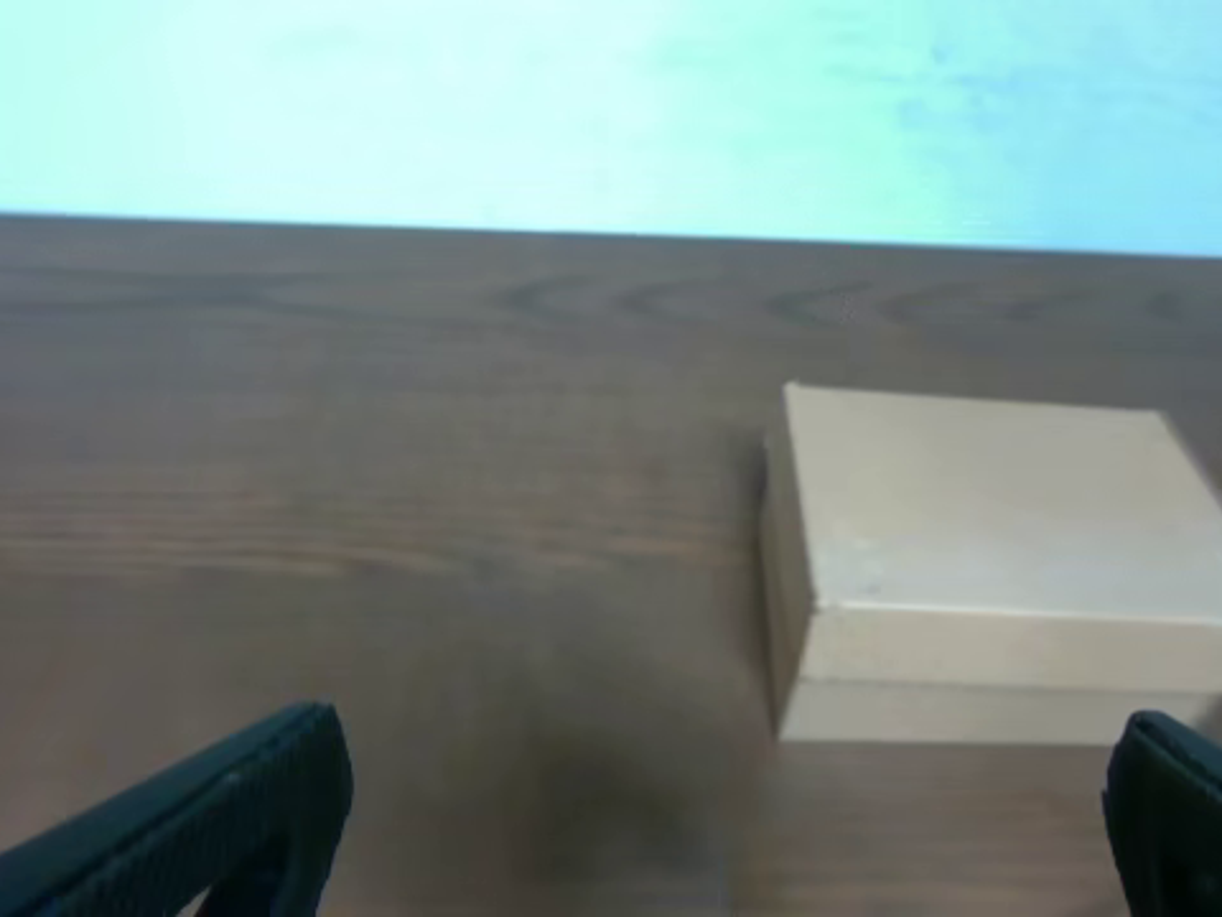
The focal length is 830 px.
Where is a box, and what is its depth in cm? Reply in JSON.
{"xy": [1027, 589], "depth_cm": 31.3}
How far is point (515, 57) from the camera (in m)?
0.587
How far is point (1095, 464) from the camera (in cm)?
37.4
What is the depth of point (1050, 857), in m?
0.346
